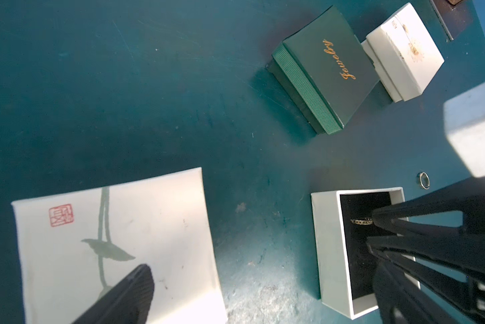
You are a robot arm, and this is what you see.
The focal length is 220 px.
Q: which direction in depth does the small white box at (399, 46) travel to get to the green leaf drawing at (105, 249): farther from the camera or closer to it?
A: Closer
Q: Which way must the dark green box at (321, 67) move to reach the small white box at (399, 46), left or right?
A: Right
Q: Up or down in the image: which way must the dark green box at (321, 67) move to reach the green leaf drawing?
A: Down
Q: Moving the dark green box at (321, 67) horizontally to reach the green leaf drawing: right or left?
A: Left
Q: If the gripper travels 7.6 cm the way it's pointing, do its fingertips pass the point level with the dark green box at (321, 67)?
A: No
